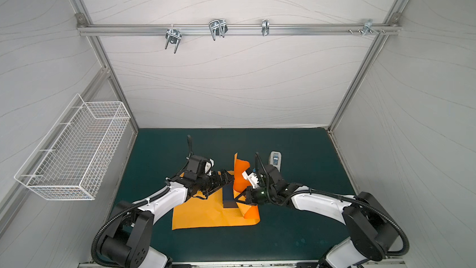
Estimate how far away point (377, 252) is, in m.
0.45
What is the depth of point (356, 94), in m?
1.07
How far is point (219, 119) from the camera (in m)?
1.23
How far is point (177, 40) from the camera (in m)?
0.81
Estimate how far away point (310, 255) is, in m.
0.82
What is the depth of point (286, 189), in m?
0.68
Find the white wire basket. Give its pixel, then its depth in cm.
(70, 162), 69.3 cm
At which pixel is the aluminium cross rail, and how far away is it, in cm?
(83, 29), 79.1 cm
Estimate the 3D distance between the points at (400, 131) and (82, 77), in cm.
126.5
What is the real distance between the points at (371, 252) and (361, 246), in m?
0.02
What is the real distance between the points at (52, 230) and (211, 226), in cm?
53.7
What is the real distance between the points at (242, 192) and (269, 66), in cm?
60.0
